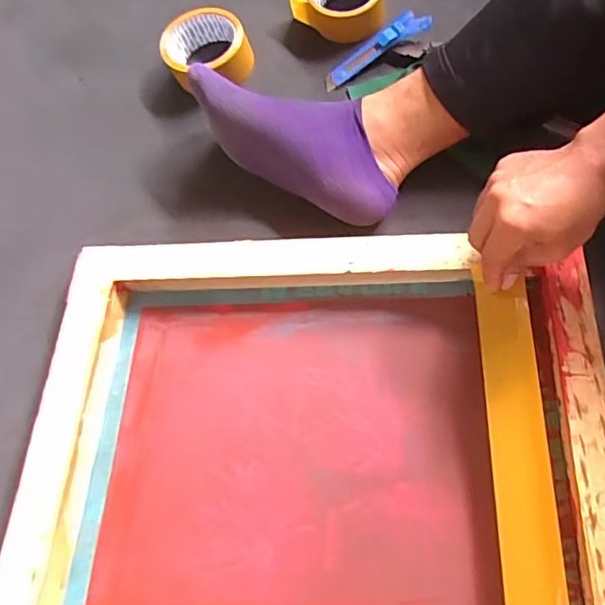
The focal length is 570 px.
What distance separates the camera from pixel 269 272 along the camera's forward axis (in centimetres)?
53.8

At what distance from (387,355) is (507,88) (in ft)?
0.901

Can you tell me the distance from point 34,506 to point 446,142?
0.456m

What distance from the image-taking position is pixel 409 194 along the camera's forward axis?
0.550m

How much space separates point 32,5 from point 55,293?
40.4cm

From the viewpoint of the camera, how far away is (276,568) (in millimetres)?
515

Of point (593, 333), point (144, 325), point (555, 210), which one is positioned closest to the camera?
point (555, 210)

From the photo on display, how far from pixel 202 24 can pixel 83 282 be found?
305 millimetres

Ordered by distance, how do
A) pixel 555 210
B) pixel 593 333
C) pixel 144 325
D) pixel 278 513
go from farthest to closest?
1. pixel 144 325
2. pixel 278 513
3. pixel 593 333
4. pixel 555 210

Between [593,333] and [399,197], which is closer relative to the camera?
[593,333]

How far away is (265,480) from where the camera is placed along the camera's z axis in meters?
0.534

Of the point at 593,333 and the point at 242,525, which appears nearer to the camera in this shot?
the point at 593,333

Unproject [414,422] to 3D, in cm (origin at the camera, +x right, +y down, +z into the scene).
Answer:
(10.3, 9.8, 52.0)

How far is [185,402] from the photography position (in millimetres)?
561

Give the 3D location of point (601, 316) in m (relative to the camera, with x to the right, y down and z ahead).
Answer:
(0.276, 0.012, 0.497)

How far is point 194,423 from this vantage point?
555 mm

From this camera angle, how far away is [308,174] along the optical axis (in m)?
0.542

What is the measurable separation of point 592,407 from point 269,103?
1.277 ft

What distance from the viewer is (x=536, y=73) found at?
0.473 meters

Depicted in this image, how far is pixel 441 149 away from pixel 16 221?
1.448ft

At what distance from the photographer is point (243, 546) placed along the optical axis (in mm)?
523

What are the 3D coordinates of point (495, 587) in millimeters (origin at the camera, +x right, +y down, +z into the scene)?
(155, 213, 479)
